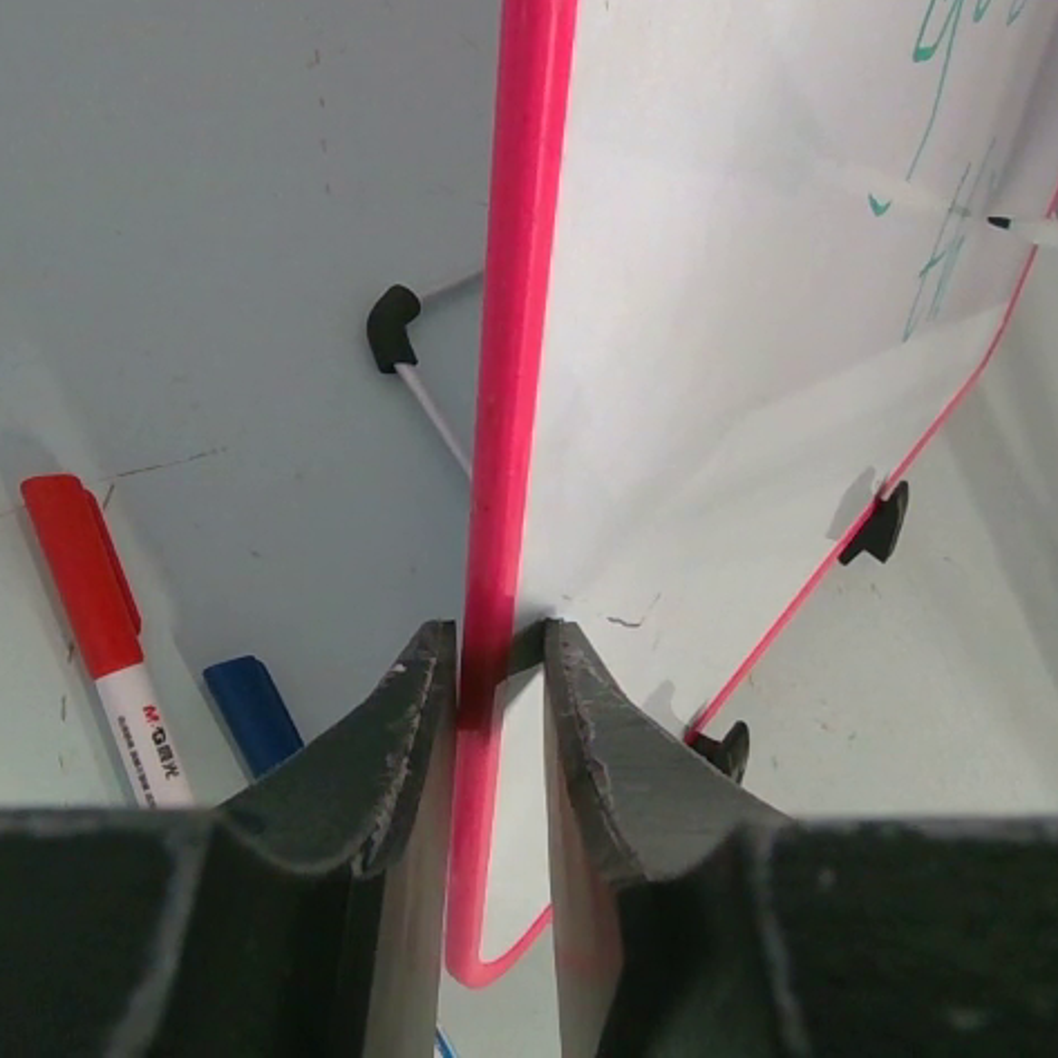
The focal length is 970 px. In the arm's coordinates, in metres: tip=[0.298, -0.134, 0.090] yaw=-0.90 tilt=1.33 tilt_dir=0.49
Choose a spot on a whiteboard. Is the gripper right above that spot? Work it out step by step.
Whiteboard: pixel (766, 142)
Where the gripper would land: (270, 733)
Gap right in the picture ≈ 0.008 m
Gap up in the picture ≈ 0.064 m
Picture right, in the arm's axes = (cos(yaw), sin(yaw)) = (cos(-0.90), sin(-0.90)) = (0.622, -0.783)
Picture up, in the arm's axes = (-sin(yaw), cos(yaw)) = (0.783, 0.622)
Move = gap right × picture right + gap up × picture up = 0.008 × (0.622, -0.783) + 0.064 × (0.783, 0.622) = (0.055, 0.034) m
Target = tip + move = (0.298, -0.134) + (0.055, 0.034) = (0.353, -0.100) m
Length of the move = √(0.055² + 0.034²) = 0.065 m
Lined up (within 0.02 m)? 0.065 ≥ 0.02, so no
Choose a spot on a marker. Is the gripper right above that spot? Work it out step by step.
Marker: pixel (61, 504)
Where the gripper would land: (270, 733)
Gap right in the picture ≈ -0.053 m
Gap up in the picture ≈ 0.037 m
Picture right, in the arm's axes = (cos(yaw), sin(yaw)) = (cos(-0.90), sin(-0.90)) = (0.622, -0.783)
Picture up, in the arm's axes = (-sin(yaw), cos(yaw)) = (0.783, 0.622)
Move = gap right × picture right + gap up × picture up = -0.053 × (0.622, -0.783) + 0.037 × (0.783, 0.622) = (-0.004, 0.065) m
Target = tip + move = (0.298, -0.134) + (-0.004, 0.065) = (0.294, -0.069) m
Length of the move = √((-0.004)² + 0.065²) = 0.065 m
Lined up (within 0.02 m)? 0.065 ≥ 0.02, so no
